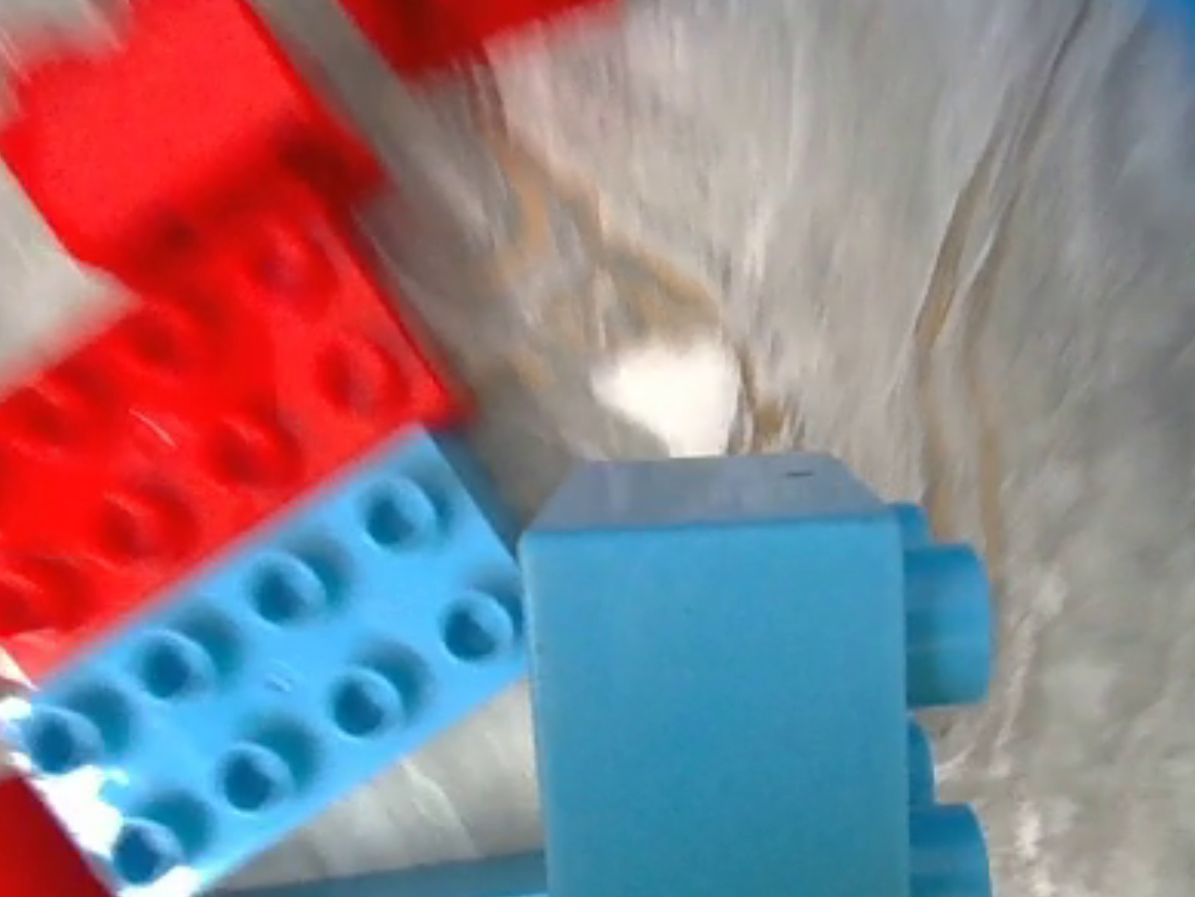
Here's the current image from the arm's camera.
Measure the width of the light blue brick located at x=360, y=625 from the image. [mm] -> 31 millimetres
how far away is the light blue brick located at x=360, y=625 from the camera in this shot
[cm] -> 14.4 centimetres
